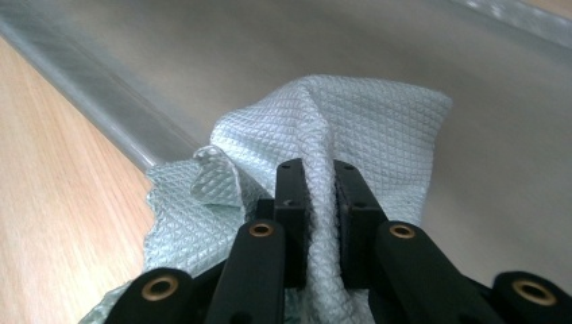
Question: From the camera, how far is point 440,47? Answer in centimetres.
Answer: 18.8

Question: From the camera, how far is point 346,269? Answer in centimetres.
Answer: 7.4

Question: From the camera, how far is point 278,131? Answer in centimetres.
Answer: 10.3

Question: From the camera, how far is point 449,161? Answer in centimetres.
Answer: 14.0

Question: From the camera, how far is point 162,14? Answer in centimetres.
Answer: 19.8

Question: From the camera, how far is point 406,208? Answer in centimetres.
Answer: 10.3

